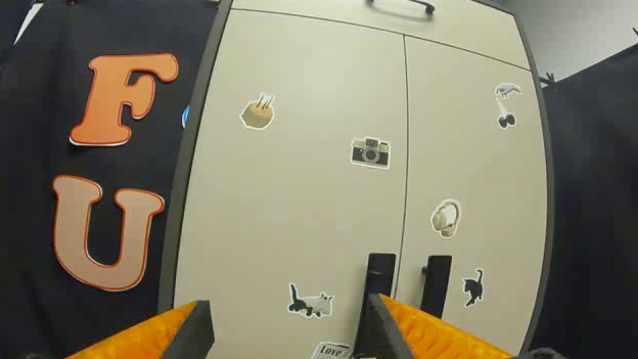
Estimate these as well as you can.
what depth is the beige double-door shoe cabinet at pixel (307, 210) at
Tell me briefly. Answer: 36.6 cm or so.
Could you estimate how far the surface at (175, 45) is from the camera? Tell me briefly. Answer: 79.1 cm or so.
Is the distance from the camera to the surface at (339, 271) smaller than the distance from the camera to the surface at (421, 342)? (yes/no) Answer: No
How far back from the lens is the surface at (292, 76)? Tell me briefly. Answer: Somewhere near 39.2 cm.
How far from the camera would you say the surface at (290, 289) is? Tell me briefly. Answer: Looks like 35.0 cm.
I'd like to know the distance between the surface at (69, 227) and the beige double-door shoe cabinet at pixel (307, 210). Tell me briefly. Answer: Best guess: 70.1 cm.
